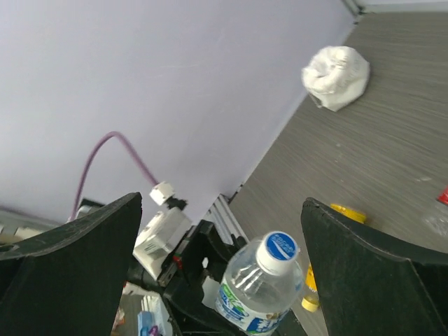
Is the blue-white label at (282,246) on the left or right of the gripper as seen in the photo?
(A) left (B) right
B
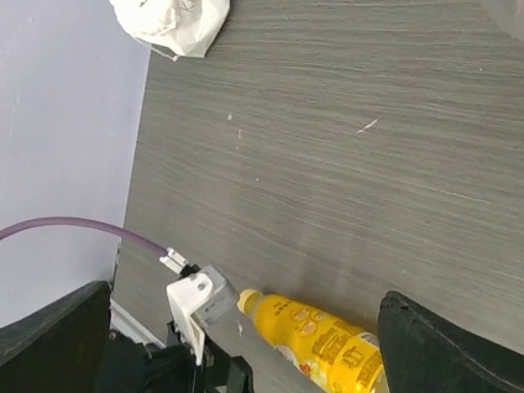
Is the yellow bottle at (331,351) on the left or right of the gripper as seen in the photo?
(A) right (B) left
A
